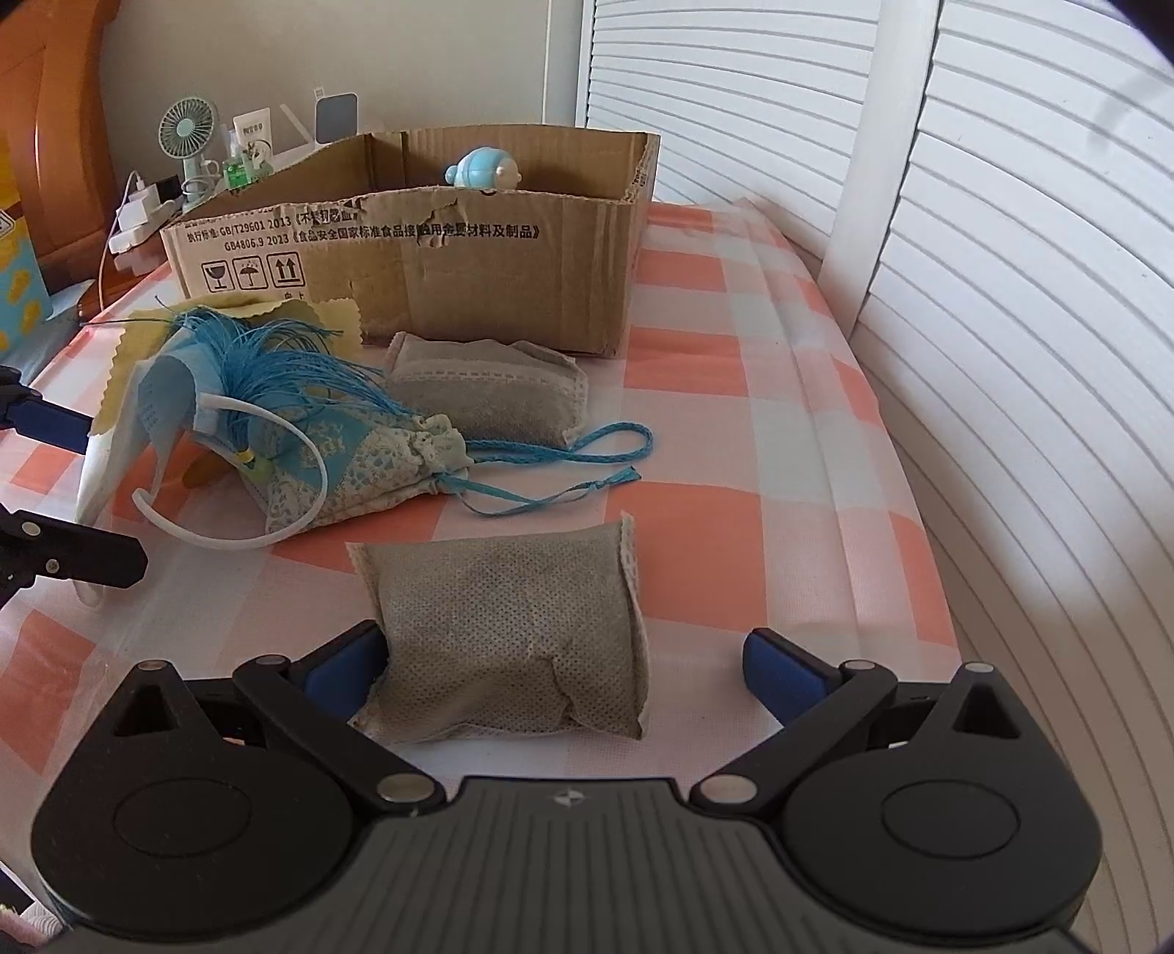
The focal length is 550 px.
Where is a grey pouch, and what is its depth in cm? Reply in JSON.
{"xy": [507, 634], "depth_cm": 12.4}
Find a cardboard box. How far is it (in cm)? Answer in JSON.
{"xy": [536, 263], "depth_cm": 20.6}
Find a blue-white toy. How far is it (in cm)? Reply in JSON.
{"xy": [486, 166], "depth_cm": 33.3}
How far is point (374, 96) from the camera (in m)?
0.717
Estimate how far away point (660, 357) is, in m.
0.245
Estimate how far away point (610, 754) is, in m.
0.126
